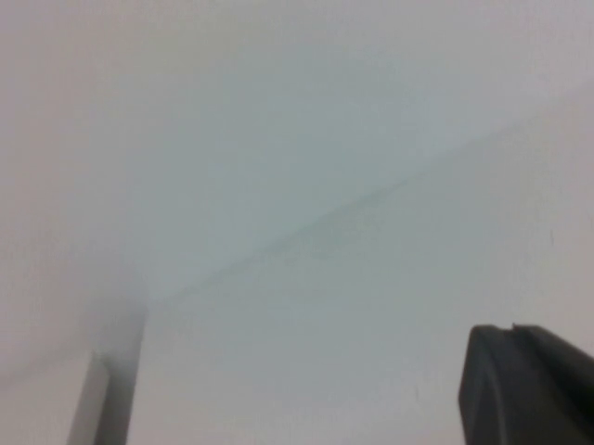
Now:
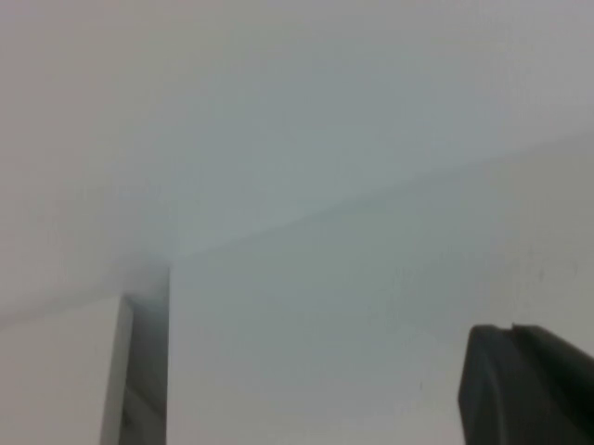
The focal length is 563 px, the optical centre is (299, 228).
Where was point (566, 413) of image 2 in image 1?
on the gripper
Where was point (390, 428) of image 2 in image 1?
out of view
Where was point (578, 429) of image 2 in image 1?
on the gripper
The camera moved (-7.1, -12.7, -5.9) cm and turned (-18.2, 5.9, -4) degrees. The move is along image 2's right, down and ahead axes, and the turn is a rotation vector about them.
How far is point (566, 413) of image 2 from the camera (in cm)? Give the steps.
In image 1: it moves with the camera, so can't triangulate
Depth by eye ≈ 8.2 cm
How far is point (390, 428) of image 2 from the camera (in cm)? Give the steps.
In image 1: out of view, so can't triangulate
Depth by eye ≈ 47.6 cm
